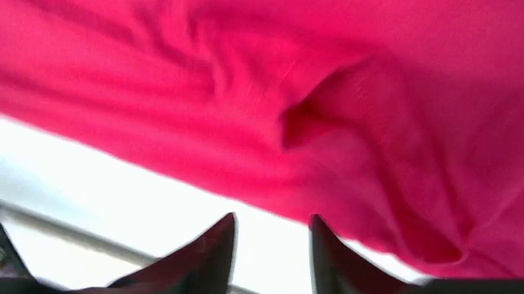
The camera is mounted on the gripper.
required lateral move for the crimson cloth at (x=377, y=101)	right
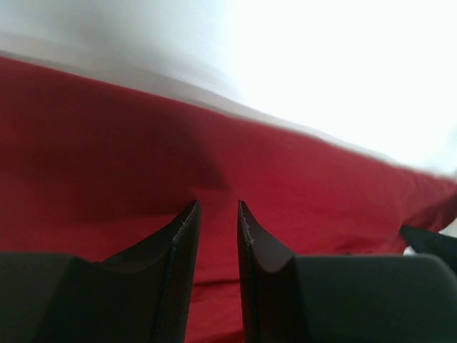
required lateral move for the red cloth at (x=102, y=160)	left
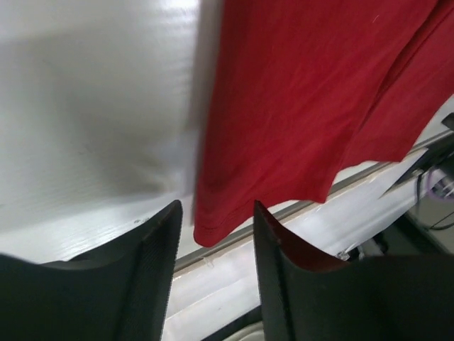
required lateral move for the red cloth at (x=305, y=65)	right
